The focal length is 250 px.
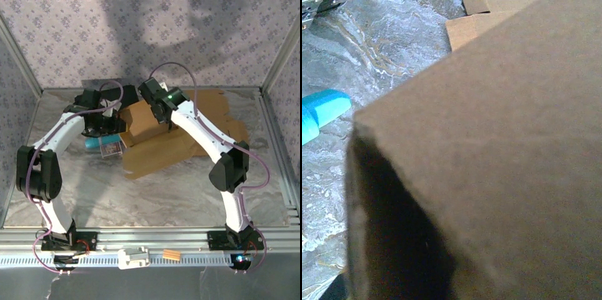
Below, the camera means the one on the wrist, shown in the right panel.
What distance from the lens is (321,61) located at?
7.86 inches

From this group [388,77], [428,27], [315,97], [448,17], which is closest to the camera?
[315,97]

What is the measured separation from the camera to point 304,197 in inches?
7.52

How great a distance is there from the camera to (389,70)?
9.47 inches

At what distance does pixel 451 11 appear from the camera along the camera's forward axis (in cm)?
29.5

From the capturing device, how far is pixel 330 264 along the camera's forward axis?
0.203 m

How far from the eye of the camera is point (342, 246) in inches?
8.28

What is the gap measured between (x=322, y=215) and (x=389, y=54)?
161 millimetres

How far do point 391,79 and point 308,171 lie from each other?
0.376 ft

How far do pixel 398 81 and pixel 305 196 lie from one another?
0.448 feet

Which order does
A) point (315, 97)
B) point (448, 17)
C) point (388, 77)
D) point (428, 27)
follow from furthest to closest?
1. point (448, 17)
2. point (428, 27)
3. point (388, 77)
4. point (315, 97)

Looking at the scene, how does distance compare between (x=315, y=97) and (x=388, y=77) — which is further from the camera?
(x=388, y=77)

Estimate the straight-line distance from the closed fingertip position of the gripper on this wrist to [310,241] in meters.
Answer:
0.156

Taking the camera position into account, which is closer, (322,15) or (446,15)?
(322,15)

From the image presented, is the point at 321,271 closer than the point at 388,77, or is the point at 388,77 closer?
the point at 321,271

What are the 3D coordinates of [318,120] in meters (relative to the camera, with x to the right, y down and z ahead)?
(-0.098, -0.022, 0.176)

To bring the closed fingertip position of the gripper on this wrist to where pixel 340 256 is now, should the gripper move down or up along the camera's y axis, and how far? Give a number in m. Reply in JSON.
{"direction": "down", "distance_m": 0.058}

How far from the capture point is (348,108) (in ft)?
0.647

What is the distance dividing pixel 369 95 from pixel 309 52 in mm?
58

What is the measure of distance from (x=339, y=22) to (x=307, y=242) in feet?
0.618

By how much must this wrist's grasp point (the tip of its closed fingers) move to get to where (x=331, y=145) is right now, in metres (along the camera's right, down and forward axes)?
(-0.101, -0.039, 0.112)

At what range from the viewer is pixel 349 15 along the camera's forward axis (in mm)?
215

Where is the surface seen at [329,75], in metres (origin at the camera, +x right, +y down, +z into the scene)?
(-0.105, -0.064, 0.204)

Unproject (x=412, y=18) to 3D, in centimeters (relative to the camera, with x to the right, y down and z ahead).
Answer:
(-4.2, -14.0, 25.8)

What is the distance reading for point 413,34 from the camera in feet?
0.850
